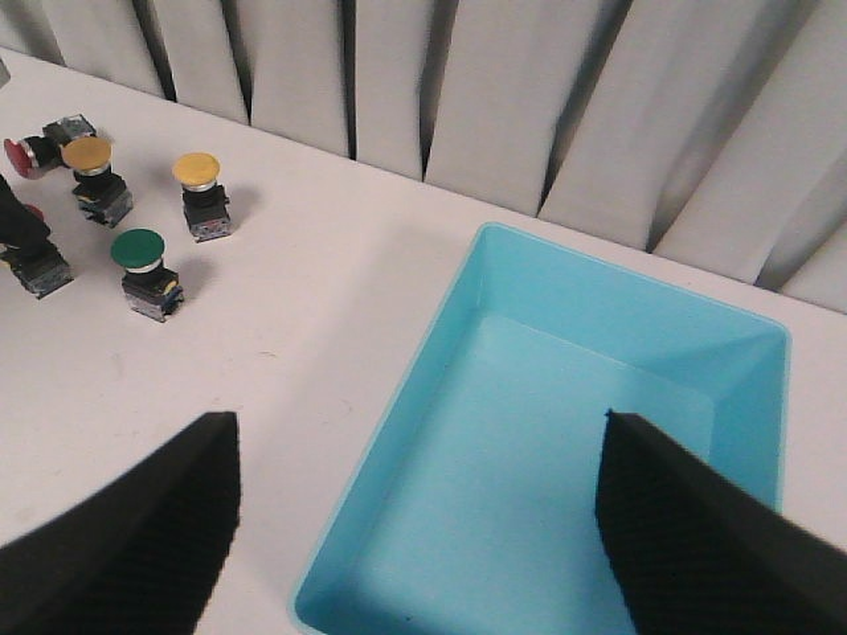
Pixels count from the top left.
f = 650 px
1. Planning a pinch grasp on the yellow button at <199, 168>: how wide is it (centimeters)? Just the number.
4
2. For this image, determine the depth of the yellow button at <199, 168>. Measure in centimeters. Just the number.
56
